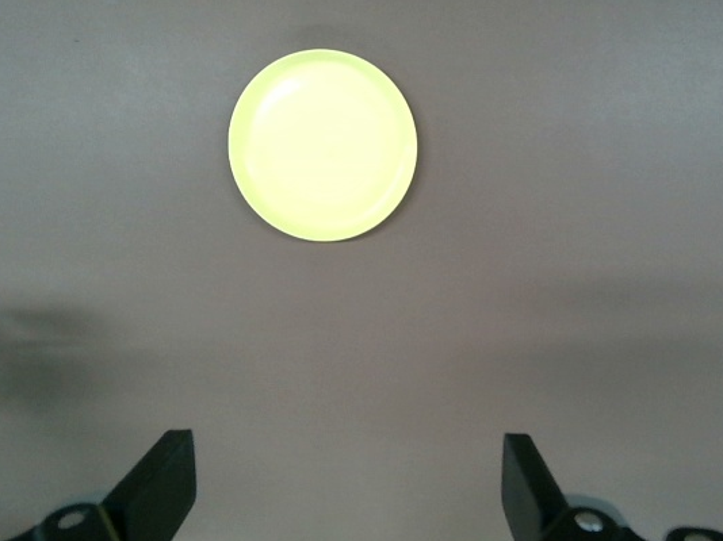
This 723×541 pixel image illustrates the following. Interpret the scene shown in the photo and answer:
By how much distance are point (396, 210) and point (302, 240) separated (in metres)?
0.10

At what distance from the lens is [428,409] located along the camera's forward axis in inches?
22.65

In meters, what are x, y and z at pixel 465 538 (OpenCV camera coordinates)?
(0.120, 0.310, 0.604)

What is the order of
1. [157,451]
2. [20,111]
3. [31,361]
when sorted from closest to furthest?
1. [157,451]
2. [20,111]
3. [31,361]

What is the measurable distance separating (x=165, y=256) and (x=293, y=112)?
20.2cm

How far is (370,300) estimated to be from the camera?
556 mm

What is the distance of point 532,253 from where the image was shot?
1.756ft

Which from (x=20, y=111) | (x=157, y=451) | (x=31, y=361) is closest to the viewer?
(x=157, y=451)

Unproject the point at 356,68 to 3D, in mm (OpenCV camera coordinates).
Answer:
(-4, -194, 497)

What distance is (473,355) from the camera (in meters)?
0.56

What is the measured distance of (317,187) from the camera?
0.53 metres

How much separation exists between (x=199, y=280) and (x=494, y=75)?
0.37 metres

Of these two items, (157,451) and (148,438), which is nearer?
(157,451)

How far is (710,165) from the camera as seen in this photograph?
50.6 cm

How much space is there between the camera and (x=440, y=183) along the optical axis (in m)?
0.53

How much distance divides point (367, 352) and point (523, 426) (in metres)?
0.19

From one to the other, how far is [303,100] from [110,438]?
0.43 meters

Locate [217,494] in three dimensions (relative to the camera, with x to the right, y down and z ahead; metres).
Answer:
(-0.164, 0.256, 0.611)

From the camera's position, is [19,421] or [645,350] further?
[19,421]

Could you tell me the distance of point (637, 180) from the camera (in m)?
0.51

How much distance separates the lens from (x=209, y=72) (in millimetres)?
521

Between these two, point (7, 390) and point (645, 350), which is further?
point (7, 390)

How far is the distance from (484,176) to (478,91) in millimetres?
84
